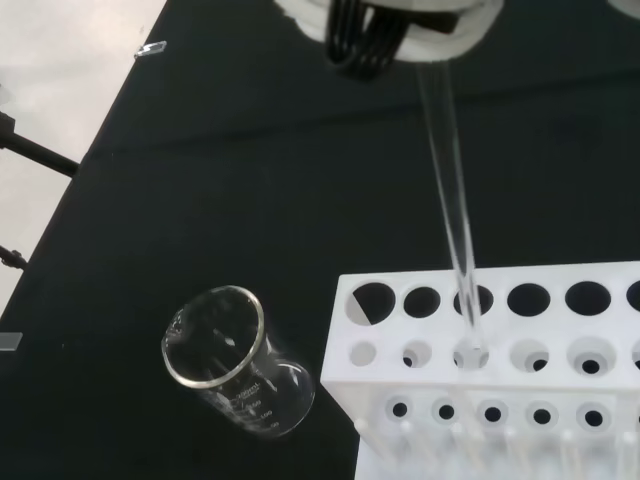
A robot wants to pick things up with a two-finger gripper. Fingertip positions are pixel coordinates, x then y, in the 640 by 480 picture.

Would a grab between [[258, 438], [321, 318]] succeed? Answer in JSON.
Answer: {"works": false, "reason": "slips"}

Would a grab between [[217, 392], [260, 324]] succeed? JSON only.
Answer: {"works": false, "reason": "too_narrow"}

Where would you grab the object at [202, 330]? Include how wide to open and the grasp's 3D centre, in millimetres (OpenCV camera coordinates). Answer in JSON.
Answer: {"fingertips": [[183, 407], [282, 304]], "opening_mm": 90, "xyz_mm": [-57, 74, 397]}

